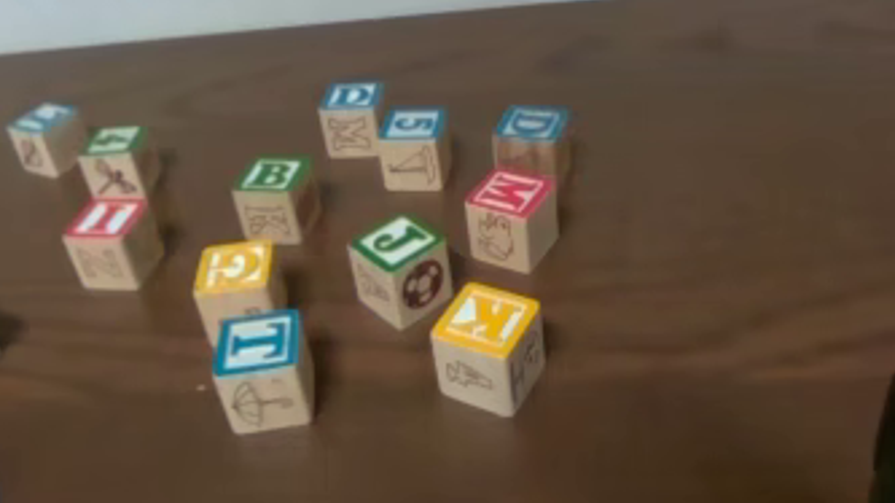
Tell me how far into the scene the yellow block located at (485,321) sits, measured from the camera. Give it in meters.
0.306 meters
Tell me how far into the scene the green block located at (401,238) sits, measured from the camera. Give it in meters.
0.355 meters
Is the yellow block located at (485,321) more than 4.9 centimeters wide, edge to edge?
no
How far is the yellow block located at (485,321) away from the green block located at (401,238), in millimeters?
62 millimeters
